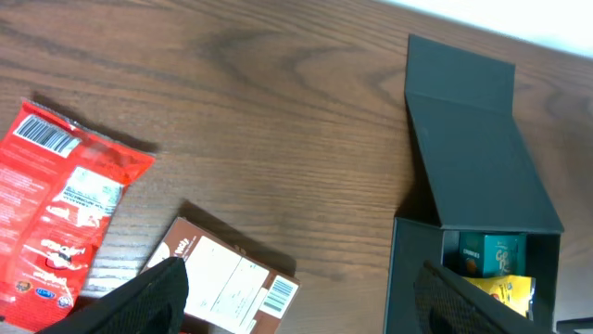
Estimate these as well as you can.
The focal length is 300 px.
Prompt: Tell me the gap between the fingertips and the yellow plastic snack pouch. (Unit: millimeters)
Response: Around 401 mm

Prompt: lateral offset of the red snack bag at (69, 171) from the gripper fingers? (Unit: millimeters)
Response: Left 191 mm

Prompt: How far forward along the approach axis does the red snack bag sit relative to the gripper's fingertips? (Unit: millimeters)
Response: Around 150 mm

